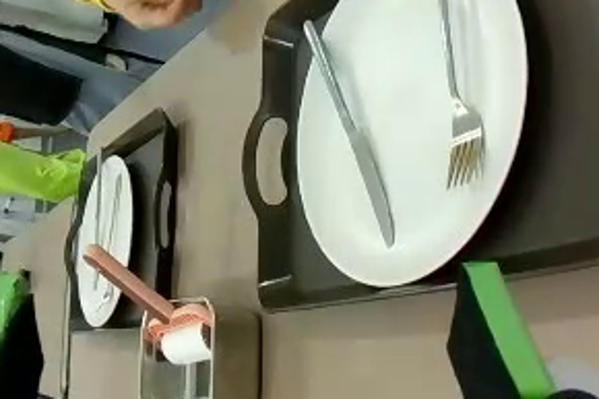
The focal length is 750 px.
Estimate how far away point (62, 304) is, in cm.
205.5
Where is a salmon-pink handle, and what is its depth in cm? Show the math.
Position in the image: (98, 255)
Edges: (86, 249), (170, 316)
Size in the image = sqrt((170 - 86)**2 + (316 - 249)**2) = 107 px
Physical size ~ 10.7 cm
Distance = focal length * physical size / size in the image = 750 * 10.7 / 107 = 75.0 cm
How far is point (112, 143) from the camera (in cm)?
113.2
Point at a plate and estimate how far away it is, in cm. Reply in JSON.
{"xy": [383, 32], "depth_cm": 58.7}
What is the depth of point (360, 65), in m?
0.608
